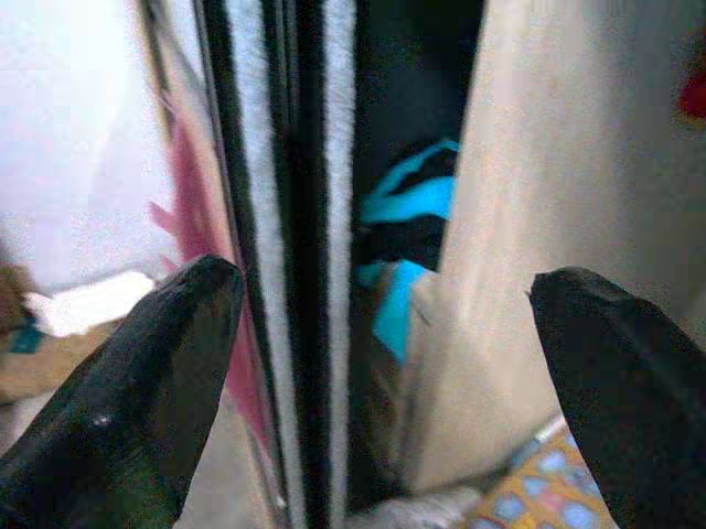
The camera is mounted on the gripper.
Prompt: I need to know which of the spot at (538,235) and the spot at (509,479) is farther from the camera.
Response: the spot at (509,479)

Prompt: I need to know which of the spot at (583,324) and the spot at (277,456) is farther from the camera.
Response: the spot at (277,456)

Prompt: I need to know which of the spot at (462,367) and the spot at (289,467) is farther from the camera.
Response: the spot at (462,367)

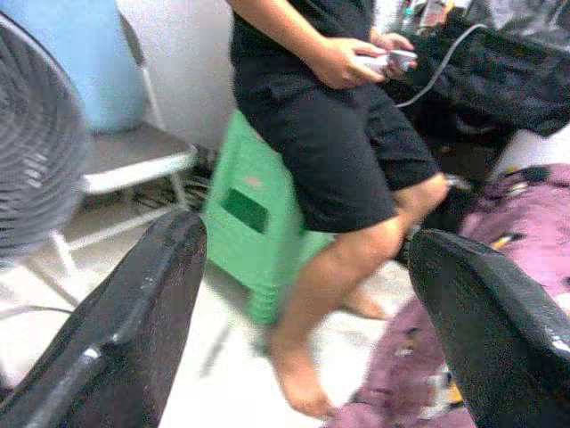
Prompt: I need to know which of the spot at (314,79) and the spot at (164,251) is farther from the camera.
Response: the spot at (314,79)

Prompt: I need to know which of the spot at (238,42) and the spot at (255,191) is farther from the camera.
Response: the spot at (255,191)

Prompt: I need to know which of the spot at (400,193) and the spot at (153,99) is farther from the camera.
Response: the spot at (153,99)

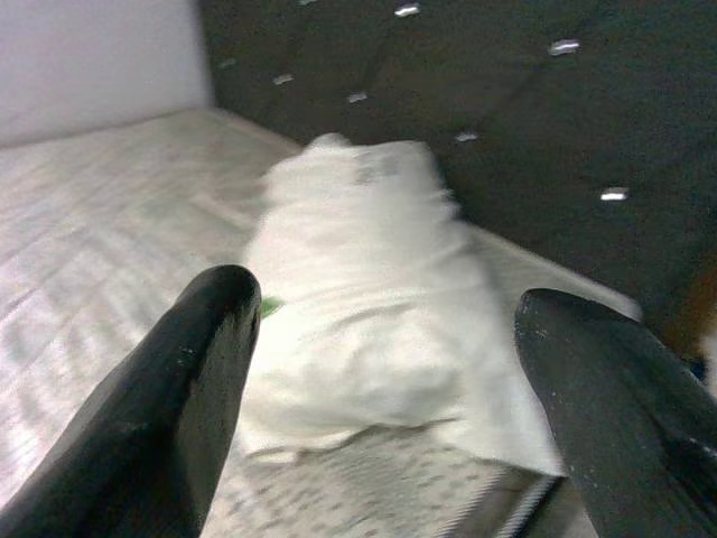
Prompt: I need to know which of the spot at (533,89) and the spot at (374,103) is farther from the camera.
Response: the spot at (374,103)

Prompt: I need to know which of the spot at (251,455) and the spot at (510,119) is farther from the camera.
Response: the spot at (510,119)

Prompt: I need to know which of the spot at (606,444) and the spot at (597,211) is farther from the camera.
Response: the spot at (597,211)

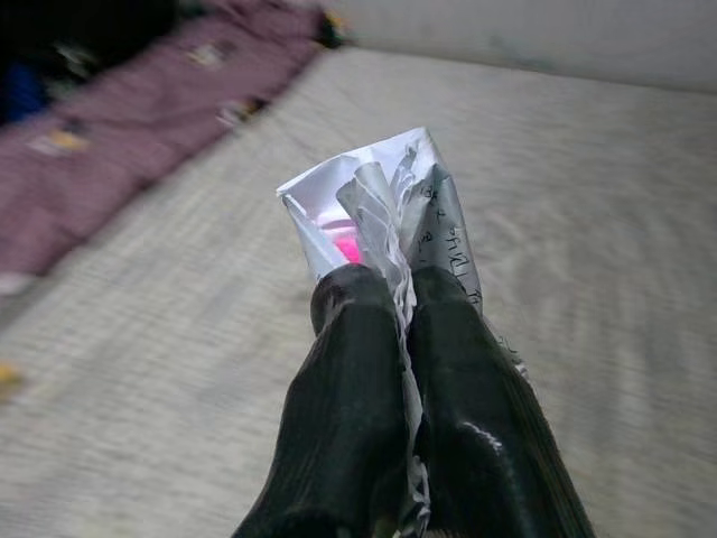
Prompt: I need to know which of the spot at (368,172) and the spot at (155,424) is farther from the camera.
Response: the spot at (155,424)

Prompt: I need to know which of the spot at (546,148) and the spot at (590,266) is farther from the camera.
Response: the spot at (546,148)

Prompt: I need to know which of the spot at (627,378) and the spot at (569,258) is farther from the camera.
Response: the spot at (569,258)

